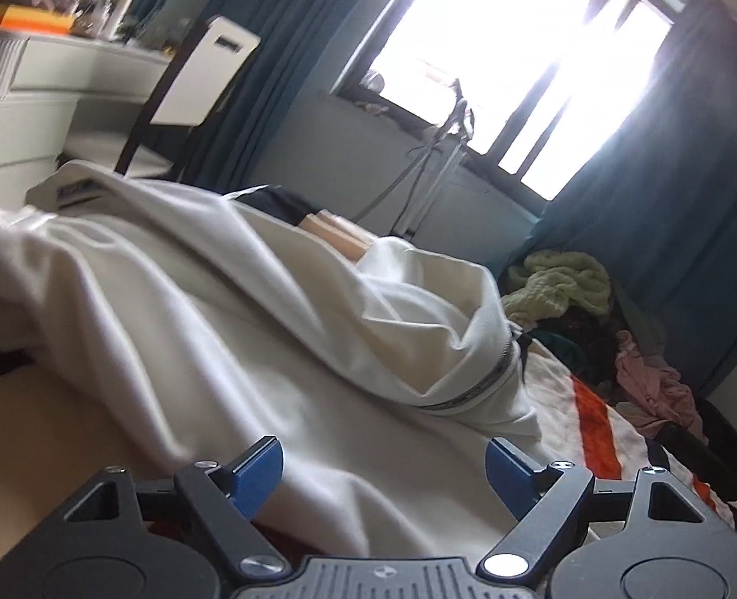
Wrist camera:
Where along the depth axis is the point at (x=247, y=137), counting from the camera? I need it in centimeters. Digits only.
173
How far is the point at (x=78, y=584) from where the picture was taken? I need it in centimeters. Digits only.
4
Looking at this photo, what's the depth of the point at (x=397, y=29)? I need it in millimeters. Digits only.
1714
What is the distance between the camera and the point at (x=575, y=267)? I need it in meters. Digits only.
1.54
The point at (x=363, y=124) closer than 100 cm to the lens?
No
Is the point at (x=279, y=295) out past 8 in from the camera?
Yes
